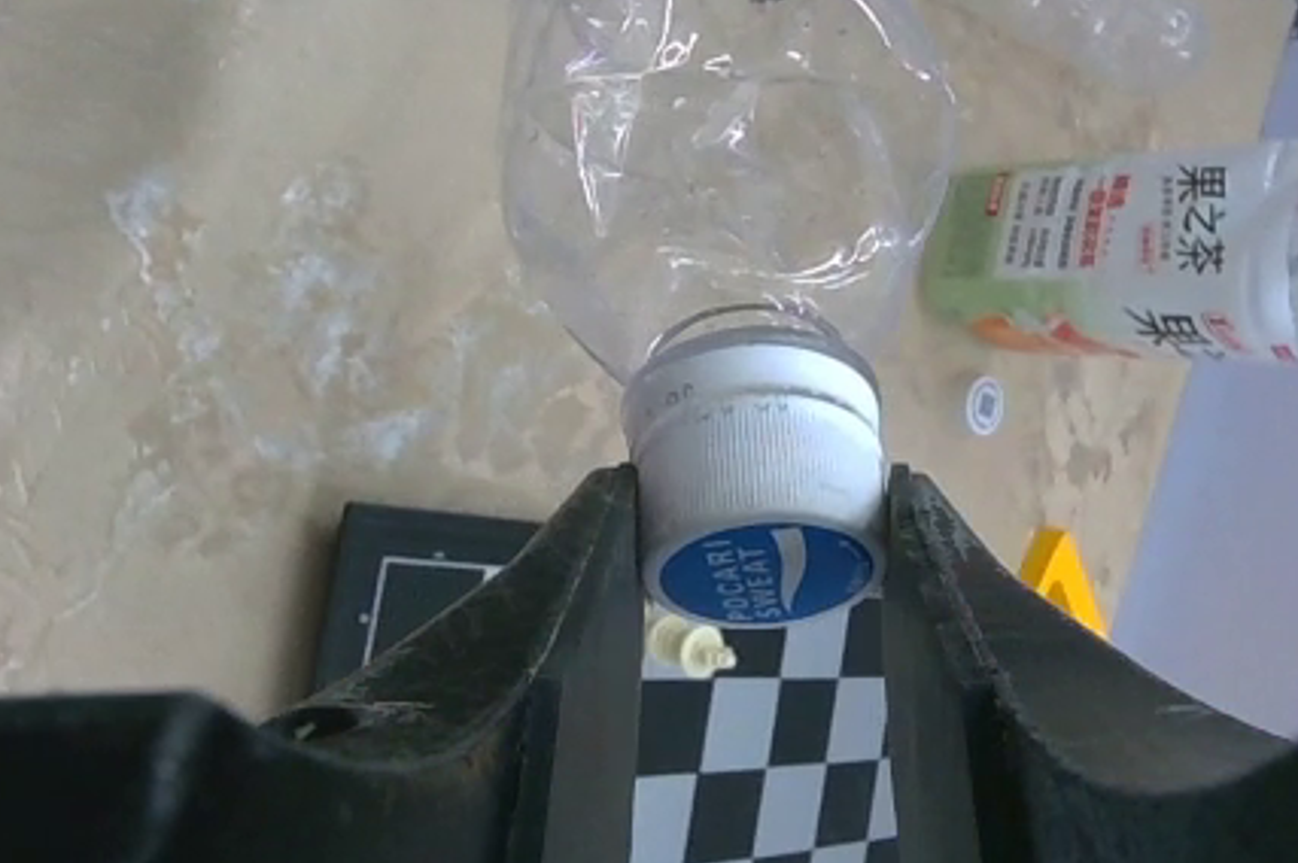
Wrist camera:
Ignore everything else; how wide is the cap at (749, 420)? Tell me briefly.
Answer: Probably around 28mm.
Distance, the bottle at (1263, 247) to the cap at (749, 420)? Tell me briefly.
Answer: About 366mm, straight-line.
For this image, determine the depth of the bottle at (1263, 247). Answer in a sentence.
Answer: It's 447mm away.
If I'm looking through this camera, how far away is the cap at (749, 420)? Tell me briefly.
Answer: Roughly 136mm.
